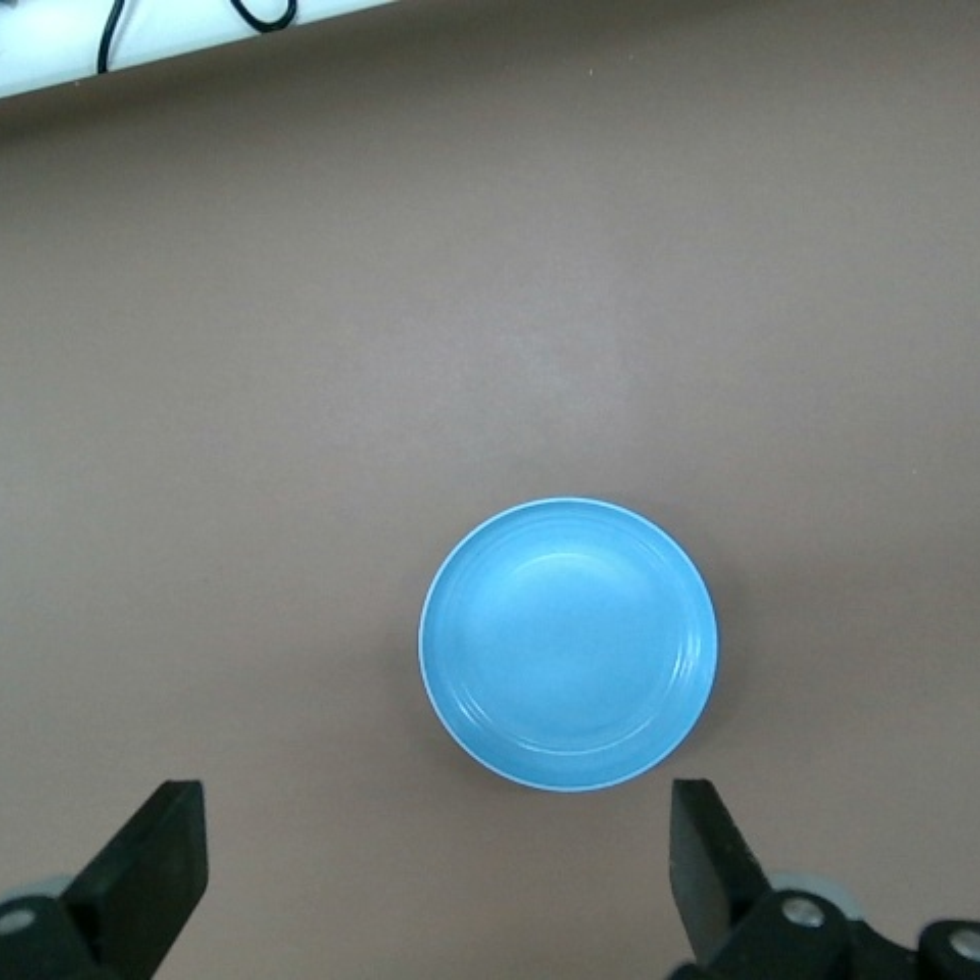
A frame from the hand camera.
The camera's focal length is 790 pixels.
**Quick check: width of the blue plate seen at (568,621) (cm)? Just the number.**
19.5

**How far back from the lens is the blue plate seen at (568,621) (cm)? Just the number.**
54.3

